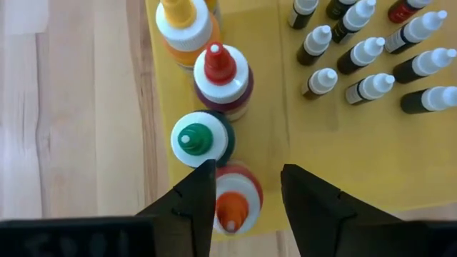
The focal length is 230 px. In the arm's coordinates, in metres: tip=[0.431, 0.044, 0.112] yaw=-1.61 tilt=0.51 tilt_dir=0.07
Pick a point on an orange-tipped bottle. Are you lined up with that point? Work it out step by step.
Orange-tipped bottle: pixel (233, 203)
Spot straight below the gripper: (249, 169)
Error right in the picture: about -0.008 m
Error up in the picture: about -0.014 m
Picture right, in the arm's axes = (cos(yaw), sin(yaw)) = (cos(-1.61), sin(-1.61)) = (-0.039, -0.999)
Picture up, in the arm's axes = (-sin(yaw), cos(yaw)) = (0.999, -0.039)
Move = error right * picture right + error up * picture up = -0.008 * (-0.039, -0.999) + (-0.014) * (0.999, -0.039) = (-0.014, 0.009) m
Goal = tip + move = (0.431, 0.044) + (-0.014, 0.009) = (0.417, 0.053) m
Distance to move = sqrt((-0.014)^2 + 0.009^2) = 0.017 m
Lined up (within 0.02 m)? 0.017 < 0.02, so yes
